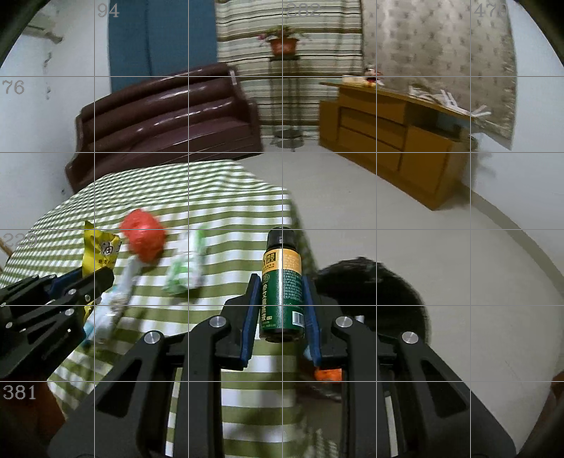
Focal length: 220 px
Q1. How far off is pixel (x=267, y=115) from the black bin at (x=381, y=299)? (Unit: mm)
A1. ~2202 millimeters

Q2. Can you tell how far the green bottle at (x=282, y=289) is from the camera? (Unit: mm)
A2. Its depth is about 105 millimeters.

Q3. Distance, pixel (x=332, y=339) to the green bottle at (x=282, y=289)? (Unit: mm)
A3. Looks like 41 millimeters.

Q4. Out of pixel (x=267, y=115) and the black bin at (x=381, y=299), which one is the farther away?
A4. Pixel (x=267, y=115) lies farther out.

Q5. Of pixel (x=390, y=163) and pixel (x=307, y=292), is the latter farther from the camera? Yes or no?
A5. No

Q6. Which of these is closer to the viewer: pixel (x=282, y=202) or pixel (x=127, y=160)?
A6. It's pixel (x=282, y=202).

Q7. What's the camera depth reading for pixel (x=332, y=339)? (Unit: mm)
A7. Roughly 70 millimeters from the viewpoint.

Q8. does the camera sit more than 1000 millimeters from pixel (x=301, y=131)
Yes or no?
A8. Yes

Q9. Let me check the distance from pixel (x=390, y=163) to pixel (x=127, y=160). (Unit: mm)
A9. Looks like 2029 millimeters.

